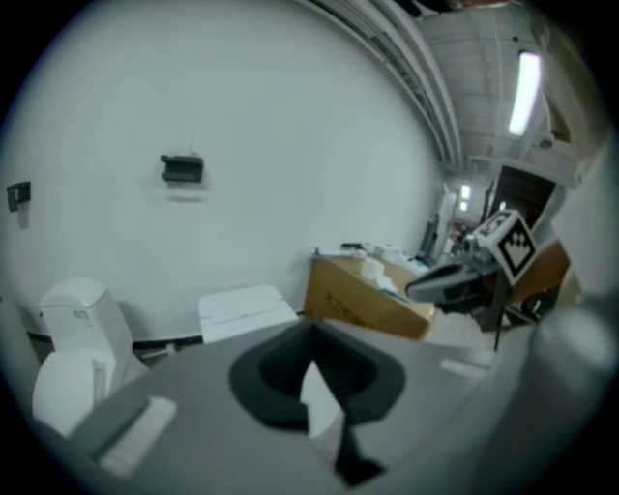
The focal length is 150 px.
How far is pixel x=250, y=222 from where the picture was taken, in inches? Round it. 29in
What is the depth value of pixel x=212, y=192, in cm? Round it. 58cm
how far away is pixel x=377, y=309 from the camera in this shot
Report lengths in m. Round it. 0.65m
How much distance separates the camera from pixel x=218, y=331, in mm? 450mm
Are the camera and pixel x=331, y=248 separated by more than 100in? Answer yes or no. No
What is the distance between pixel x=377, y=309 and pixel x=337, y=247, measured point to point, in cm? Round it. 64cm
